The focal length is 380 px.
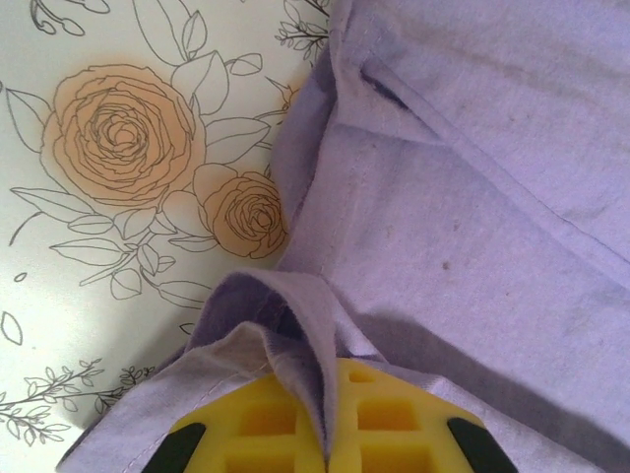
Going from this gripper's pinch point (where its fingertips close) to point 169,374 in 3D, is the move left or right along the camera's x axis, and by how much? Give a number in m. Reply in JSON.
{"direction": "left", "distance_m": 0.046}

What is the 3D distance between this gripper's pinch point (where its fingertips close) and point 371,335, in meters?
0.049

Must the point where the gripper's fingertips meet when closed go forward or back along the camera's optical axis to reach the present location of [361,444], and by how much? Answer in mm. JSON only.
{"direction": "back", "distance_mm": 35}

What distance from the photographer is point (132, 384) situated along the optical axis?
118 millimetres

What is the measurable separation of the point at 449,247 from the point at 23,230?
0.135 m

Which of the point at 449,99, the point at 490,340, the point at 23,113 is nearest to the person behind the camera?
the point at 23,113

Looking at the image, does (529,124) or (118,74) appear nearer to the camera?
(118,74)

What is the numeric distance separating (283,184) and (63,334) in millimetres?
77

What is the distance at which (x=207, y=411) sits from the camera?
68 millimetres

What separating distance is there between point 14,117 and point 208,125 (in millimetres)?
48

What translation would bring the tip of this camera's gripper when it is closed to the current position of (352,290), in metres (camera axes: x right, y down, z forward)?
(0.010, -0.016, 0.039)

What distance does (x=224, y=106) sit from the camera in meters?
0.112

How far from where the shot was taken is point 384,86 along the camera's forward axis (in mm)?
123

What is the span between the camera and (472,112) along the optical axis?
0.131 meters

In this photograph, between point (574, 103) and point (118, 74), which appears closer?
point (118, 74)

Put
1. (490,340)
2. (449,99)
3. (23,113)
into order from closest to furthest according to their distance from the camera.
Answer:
(23,113) < (449,99) < (490,340)

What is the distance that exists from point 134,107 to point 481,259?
0.130 meters

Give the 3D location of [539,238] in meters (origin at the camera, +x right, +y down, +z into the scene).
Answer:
(0.089, 0.001, 0.153)

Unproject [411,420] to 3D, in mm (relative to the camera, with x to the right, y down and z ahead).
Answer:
(17, 32, 68)

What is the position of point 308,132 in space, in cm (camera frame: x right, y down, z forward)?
(-0.3, -3.2, 11.9)

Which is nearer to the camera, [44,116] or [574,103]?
[44,116]

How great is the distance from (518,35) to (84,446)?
195 mm

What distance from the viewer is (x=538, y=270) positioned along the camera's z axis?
157mm

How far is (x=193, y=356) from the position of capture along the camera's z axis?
113 millimetres

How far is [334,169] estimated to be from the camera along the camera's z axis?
0.400 feet

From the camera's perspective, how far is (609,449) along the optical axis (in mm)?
190

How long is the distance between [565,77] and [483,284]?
0.083 meters
